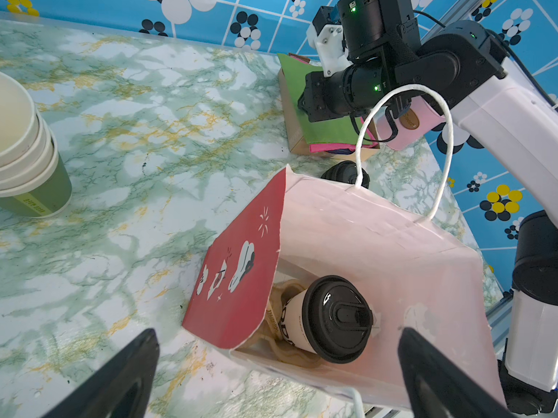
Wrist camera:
Would a 4 inches advance of the TCP along its approach vector fall short of the open pink-and-red paper bag near (366, 240)? Yes or no?
=> Yes
What is the lateral distance, with direction, from the gripper tips to the open pink-and-red paper bag near (366, 240)? In inches, please.
=> 3.9 inches right
Should the end effector go left or right so it's aligned with the takeout coffee near (328, 319)?
=> Right
Along the line the hand is pointing, how far ahead of the fingertips does the takeout coffee near (328, 319) lie? In inches, please.
=> 4.9 inches
